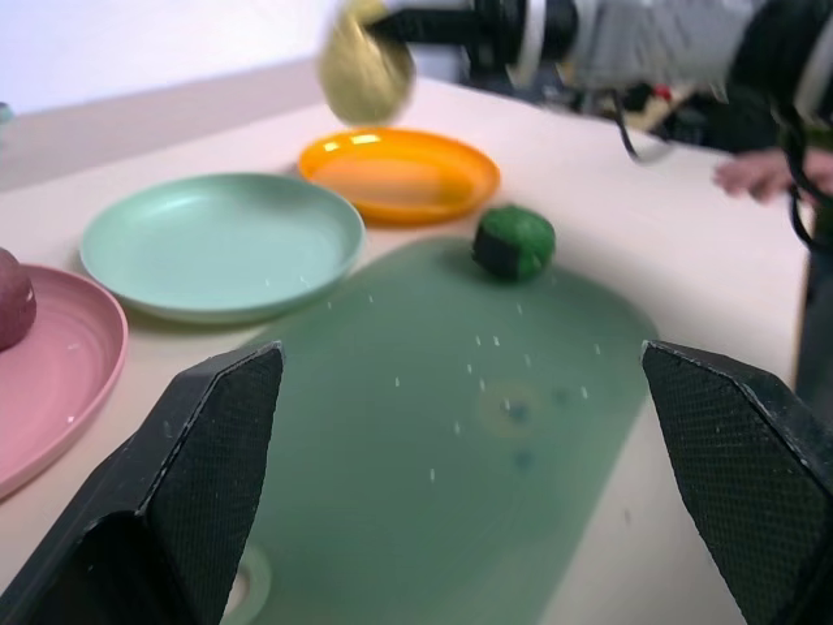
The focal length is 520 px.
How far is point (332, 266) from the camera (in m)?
0.37
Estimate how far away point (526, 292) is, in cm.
36.7
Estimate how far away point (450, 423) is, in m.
0.27
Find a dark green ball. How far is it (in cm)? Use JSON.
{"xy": [513, 240], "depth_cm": 34.7}
